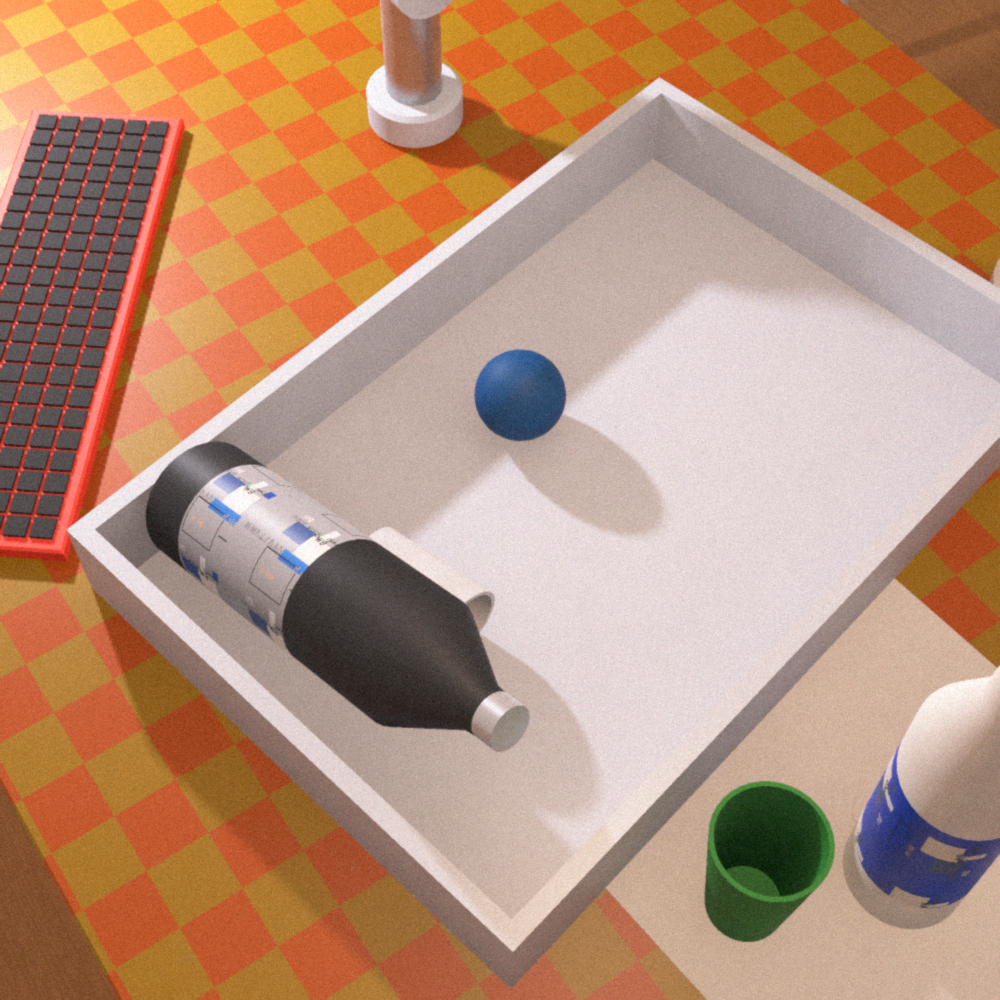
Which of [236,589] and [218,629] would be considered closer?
[236,589]

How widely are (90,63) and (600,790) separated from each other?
2.649 ft

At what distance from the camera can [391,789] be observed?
0.972 meters

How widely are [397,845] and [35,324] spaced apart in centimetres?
53.0

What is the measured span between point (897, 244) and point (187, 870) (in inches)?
26.68

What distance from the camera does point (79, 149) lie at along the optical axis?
4.152 ft

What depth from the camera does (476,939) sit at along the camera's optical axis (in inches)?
35.00

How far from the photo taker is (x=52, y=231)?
1217mm

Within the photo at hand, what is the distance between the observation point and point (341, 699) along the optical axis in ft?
3.303

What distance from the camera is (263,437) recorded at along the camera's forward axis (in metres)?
1.082

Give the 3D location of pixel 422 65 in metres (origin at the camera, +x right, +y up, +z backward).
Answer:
(-0.063, 0.354, -1.237)

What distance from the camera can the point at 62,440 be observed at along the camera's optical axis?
1.103m

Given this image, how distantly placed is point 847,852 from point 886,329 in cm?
43.7

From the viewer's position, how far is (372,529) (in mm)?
1080

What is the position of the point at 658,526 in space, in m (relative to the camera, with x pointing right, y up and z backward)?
(0.113, -0.019, -1.083)

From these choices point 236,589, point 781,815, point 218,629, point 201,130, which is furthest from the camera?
point 201,130
